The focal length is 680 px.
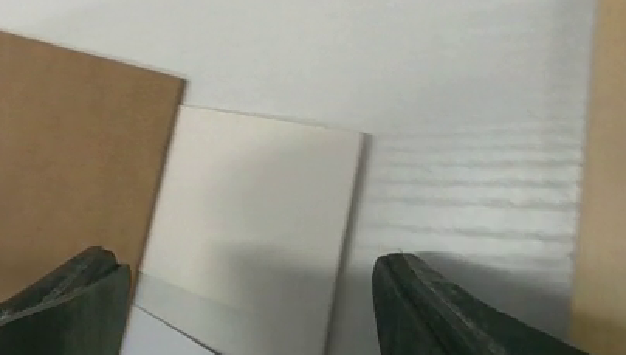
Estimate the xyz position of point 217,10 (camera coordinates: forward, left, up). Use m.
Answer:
(0.182, 0.026, 0.045)

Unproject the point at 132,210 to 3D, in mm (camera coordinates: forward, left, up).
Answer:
(193, 53, -9)

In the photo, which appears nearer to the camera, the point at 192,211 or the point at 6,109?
the point at 192,211

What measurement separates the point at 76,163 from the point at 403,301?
0.413 feet

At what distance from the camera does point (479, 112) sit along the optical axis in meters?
0.143

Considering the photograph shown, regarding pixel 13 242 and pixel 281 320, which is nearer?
pixel 281 320

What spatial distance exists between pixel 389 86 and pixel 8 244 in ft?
0.478

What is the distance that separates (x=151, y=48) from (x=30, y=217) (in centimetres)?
7.3

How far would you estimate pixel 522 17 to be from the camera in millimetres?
140

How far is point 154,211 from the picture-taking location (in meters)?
0.189

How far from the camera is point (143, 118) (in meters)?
0.193

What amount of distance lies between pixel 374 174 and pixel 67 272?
0.230 ft

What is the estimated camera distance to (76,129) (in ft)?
0.681

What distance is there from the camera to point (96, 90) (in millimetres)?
203

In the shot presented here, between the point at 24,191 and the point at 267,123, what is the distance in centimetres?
10.1

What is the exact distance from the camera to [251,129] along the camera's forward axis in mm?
173

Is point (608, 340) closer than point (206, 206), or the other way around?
point (608, 340)

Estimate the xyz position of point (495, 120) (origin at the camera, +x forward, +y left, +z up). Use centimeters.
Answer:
(14.1, -3.7, 1.2)

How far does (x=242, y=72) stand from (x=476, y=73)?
62 mm

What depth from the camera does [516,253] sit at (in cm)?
13.7

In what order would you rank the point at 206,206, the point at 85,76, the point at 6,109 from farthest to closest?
the point at 6,109 → the point at 85,76 → the point at 206,206

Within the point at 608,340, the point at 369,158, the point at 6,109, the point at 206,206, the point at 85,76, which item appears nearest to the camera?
the point at 608,340

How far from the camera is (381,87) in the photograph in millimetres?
155
